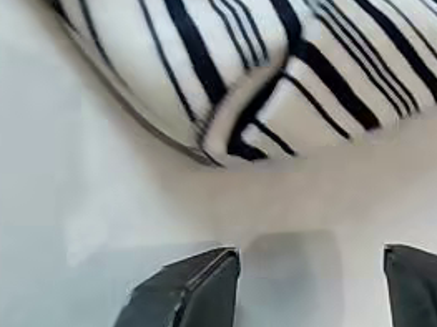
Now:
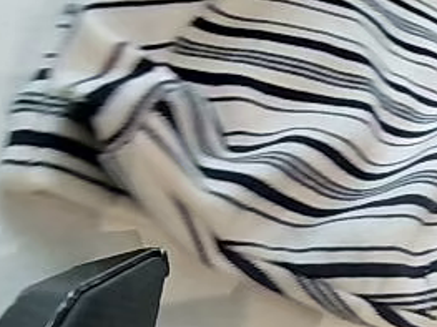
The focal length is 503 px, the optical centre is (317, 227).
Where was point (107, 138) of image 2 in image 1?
moved
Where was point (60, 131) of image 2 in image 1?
moved
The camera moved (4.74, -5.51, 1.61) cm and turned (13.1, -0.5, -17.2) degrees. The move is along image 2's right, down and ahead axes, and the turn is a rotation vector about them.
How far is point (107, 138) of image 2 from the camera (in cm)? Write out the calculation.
Same point in image 1: it moved, so can't triangulate
Depth ≈ 10.7 cm
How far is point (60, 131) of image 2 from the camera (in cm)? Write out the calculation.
Same point in image 1: it moved, so can't triangulate
Depth ≈ 10.8 cm
